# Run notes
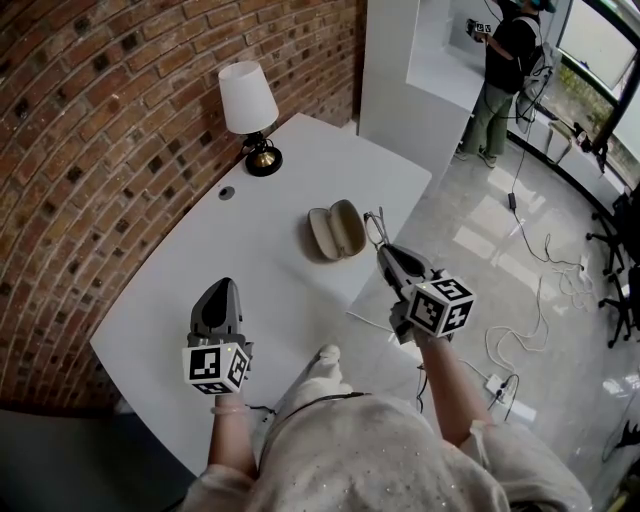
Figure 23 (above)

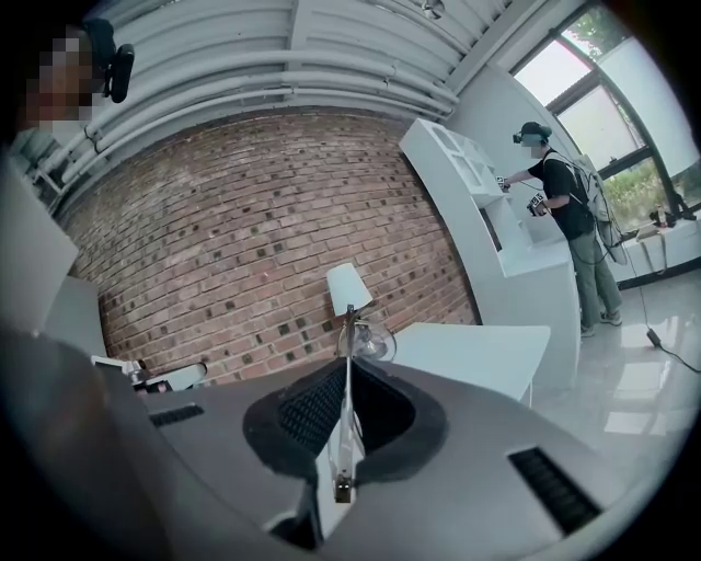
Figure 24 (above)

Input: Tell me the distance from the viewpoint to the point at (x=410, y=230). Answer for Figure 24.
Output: 93.8 cm.
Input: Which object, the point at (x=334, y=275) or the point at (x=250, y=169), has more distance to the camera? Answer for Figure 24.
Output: Probably the point at (x=250, y=169).
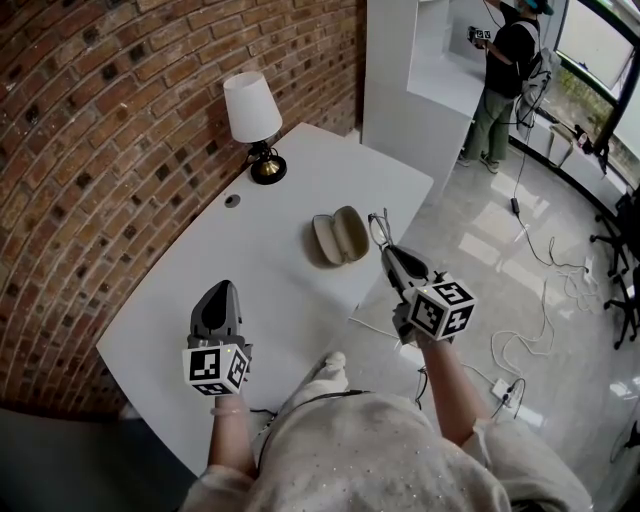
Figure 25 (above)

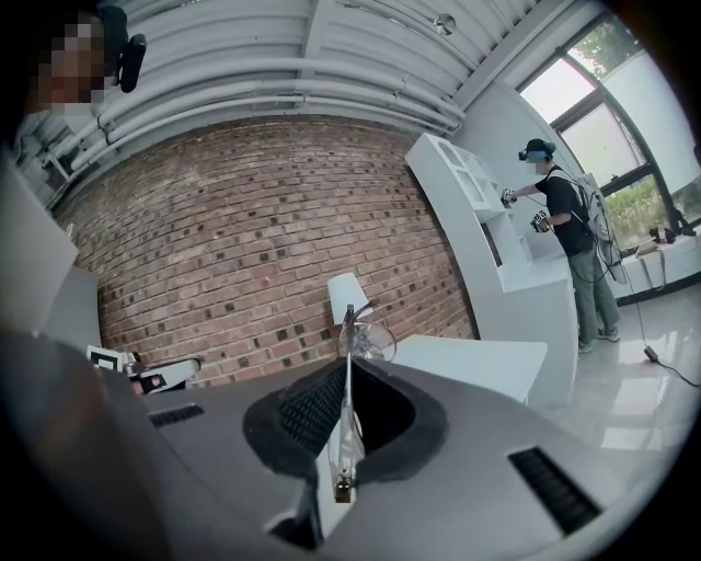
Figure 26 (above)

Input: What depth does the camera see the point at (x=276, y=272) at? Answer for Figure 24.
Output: The camera is 68.1 cm from the point at (x=276, y=272).
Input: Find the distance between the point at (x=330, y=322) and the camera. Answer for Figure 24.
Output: The depth is 70.8 cm.
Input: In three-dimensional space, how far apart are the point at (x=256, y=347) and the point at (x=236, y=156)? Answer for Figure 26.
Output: About 106.5 cm, straight-line.
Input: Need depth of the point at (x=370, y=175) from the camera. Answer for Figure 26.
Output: Roughly 98.9 cm from the viewpoint.
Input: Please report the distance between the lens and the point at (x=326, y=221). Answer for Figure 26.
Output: The camera is 81.6 cm from the point at (x=326, y=221).
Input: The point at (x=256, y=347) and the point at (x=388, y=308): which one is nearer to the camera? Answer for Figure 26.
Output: Looks like the point at (x=256, y=347).
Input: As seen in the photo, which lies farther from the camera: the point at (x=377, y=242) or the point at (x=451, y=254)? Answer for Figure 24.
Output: That would be the point at (x=451, y=254).
